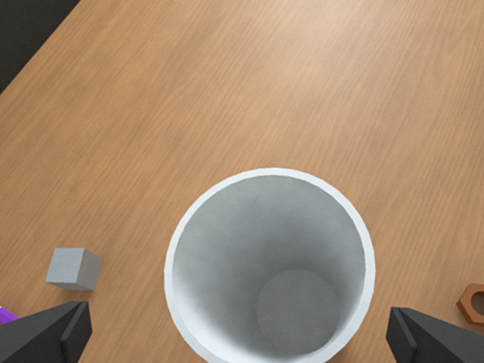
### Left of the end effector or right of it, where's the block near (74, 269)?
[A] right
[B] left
B

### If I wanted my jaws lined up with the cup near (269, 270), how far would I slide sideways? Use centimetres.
right: 1.6 centimetres

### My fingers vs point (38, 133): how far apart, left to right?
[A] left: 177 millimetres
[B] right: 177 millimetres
A

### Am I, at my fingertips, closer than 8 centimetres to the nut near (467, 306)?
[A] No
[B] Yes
A

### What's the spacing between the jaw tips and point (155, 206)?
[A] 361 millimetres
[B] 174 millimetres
B

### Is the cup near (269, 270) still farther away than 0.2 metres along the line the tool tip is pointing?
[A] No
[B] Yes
A

